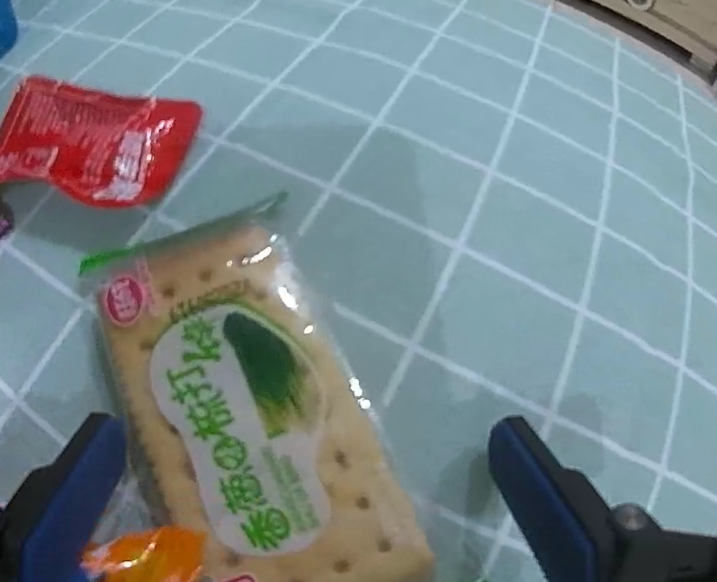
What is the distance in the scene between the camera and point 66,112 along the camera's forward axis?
15.6 centimetres

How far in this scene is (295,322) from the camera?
0.131 meters

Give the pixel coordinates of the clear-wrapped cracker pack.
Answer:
[266,433]

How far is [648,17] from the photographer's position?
101.0 centimetres

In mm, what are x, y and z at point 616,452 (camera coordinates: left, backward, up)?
(-89, -136, -54)

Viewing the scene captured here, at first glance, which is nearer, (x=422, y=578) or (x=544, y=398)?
(x=422, y=578)

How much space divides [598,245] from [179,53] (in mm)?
211

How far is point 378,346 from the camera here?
5.72 inches

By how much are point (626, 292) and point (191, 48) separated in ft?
0.743

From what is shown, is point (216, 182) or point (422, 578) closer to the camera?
point (422, 578)

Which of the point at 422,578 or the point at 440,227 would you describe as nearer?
the point at 422,578

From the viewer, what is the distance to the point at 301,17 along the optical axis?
21.7 cm

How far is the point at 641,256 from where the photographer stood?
6.73 inches

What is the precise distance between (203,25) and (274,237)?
5.90 inches

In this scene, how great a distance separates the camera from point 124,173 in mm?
153

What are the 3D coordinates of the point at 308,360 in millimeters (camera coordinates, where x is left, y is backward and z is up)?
(13, -126, -19)

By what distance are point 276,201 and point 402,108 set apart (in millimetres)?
73

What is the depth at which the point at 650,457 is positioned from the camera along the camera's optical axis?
0.136 m
